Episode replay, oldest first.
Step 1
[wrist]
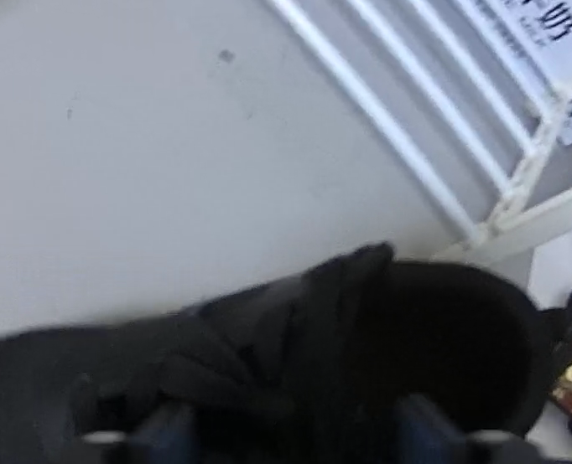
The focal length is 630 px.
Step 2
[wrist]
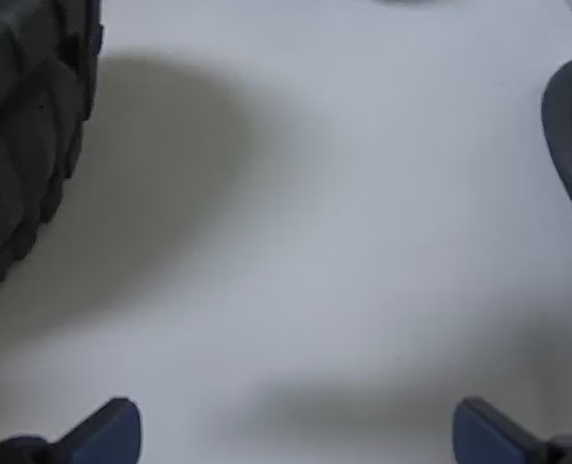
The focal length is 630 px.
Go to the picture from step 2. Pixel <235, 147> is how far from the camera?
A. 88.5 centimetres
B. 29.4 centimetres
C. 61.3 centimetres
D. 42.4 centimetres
B. 29.4 centimetres
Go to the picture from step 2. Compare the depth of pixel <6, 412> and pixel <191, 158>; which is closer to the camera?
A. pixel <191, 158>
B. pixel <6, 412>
B. pixel <6, 412>
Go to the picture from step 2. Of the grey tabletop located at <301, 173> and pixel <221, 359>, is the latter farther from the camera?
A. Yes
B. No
B. No
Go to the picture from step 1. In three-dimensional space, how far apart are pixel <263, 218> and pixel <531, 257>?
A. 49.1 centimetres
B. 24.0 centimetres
B. 24.0 centimetres
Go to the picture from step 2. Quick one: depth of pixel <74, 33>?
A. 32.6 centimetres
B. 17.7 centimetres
B. 17.7 centimetres
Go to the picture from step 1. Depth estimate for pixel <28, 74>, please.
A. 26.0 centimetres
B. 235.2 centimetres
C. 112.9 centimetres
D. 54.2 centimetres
A. 26.0 centimetres
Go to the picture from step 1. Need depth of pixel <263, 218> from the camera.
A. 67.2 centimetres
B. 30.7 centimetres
B. 30.7 centimetres
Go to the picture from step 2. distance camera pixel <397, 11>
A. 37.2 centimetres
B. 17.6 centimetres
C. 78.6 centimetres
A. 37.2 centimetres
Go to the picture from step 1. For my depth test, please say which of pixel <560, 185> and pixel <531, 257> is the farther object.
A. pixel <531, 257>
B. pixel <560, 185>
B. pixel <560, 185>
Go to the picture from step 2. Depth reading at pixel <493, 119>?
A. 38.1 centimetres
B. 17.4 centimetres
A. 38.1 centimetres
